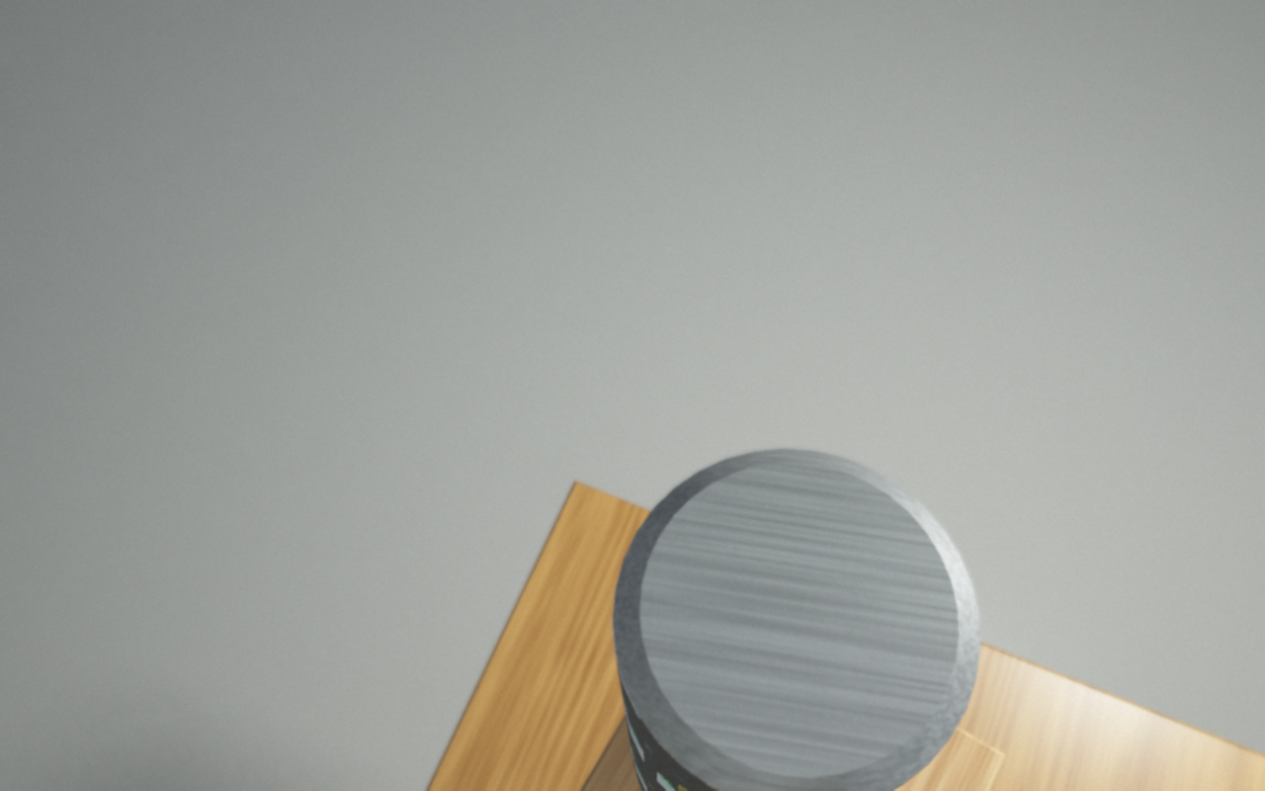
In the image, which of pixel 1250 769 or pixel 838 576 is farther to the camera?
pixel 1250 769

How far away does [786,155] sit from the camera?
1.442m

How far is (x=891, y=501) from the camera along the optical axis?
0.536 feet

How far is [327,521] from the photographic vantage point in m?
1.240

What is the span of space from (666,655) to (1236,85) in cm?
160.8

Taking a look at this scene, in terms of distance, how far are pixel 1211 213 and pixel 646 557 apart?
1.448 meters

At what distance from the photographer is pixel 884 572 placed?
159 mm

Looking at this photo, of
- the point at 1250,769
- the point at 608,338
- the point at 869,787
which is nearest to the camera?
the point at 869,787

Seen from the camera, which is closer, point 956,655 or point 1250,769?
point 956,655

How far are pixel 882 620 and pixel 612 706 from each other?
0.413 metres

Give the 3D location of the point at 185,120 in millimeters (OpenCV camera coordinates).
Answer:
(-602, -370, 1490)

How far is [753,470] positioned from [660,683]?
1.36 inches

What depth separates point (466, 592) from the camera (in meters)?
1.201

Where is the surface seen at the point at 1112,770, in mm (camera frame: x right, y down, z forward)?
(230, 180, 530)

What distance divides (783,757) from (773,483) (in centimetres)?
3.9

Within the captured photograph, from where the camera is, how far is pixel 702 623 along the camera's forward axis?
6.15 inches

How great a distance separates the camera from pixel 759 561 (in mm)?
160

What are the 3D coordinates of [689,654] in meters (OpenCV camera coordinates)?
(0.008, 0.036, 0.155)

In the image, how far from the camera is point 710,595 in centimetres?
15.8

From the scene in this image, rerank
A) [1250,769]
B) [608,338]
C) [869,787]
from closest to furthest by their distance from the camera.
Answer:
[869,787] → [1250,769] → [608,338]

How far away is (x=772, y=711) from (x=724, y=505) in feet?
0.099

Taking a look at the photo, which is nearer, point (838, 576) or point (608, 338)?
point (838, 576)

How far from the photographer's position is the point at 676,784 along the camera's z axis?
6.90 inches
